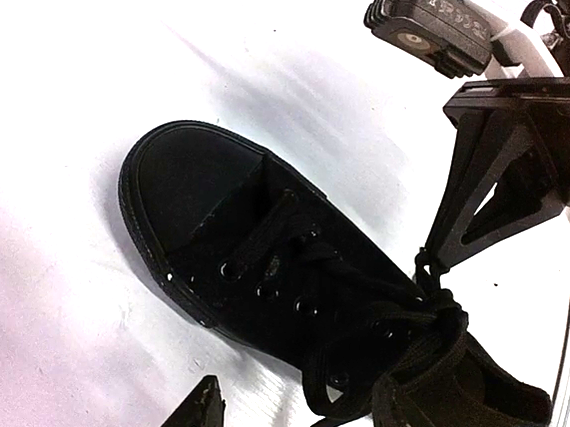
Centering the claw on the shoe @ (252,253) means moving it 2cm left and 2cm up.
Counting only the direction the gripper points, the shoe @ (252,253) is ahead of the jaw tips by 5cm.
